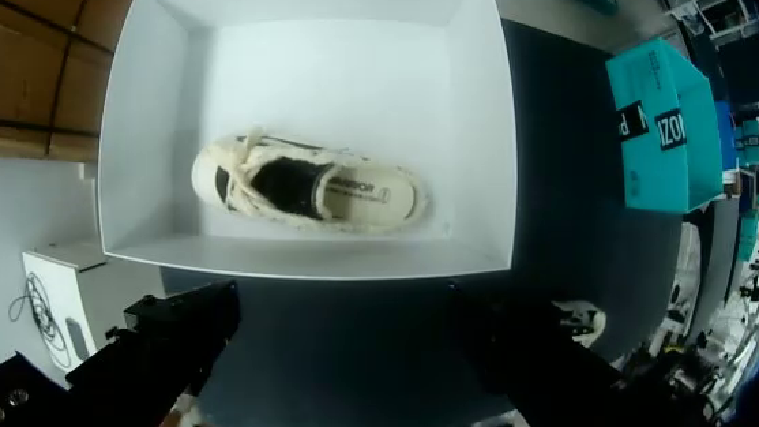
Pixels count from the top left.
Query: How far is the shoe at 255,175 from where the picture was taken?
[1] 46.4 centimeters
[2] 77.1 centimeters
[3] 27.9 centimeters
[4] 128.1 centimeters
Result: 3
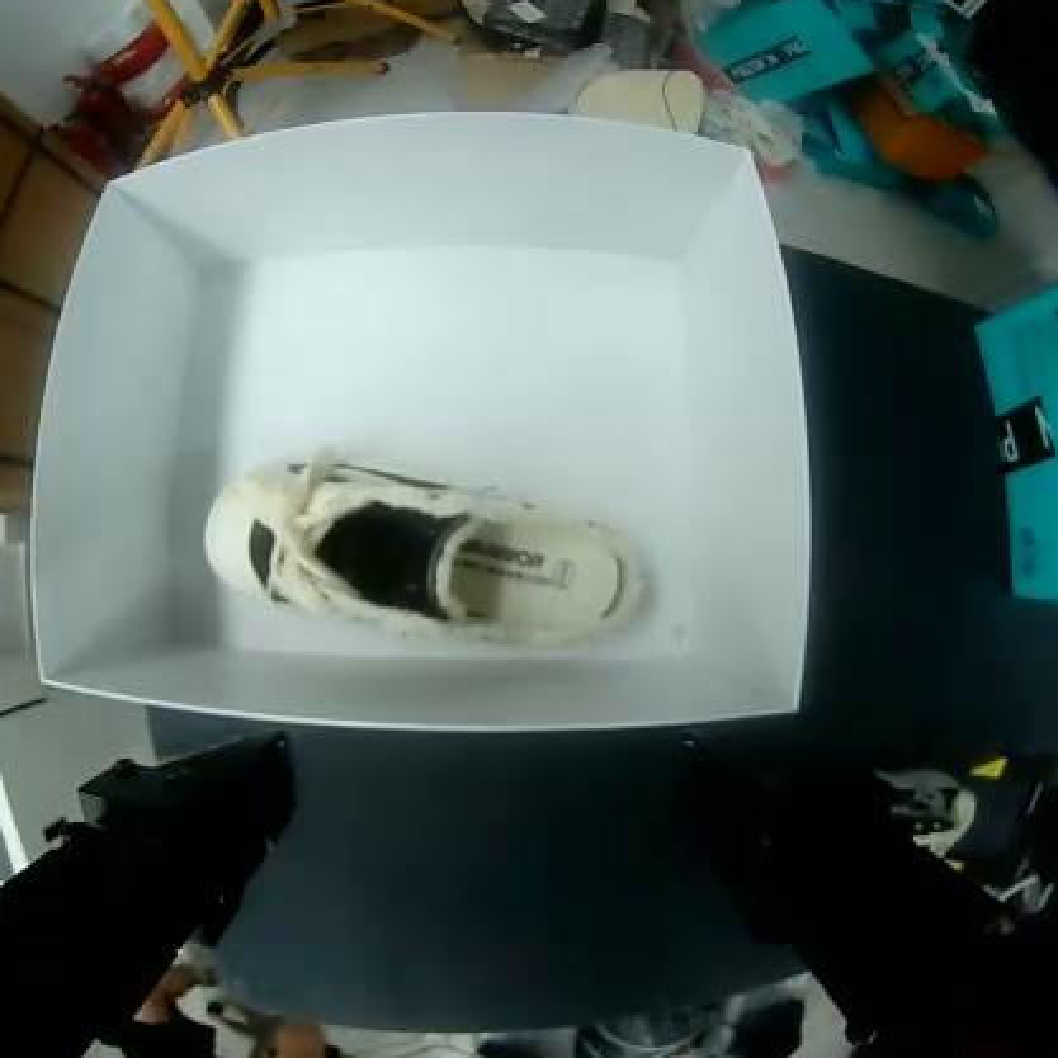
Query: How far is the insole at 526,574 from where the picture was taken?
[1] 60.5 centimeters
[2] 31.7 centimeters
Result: 2
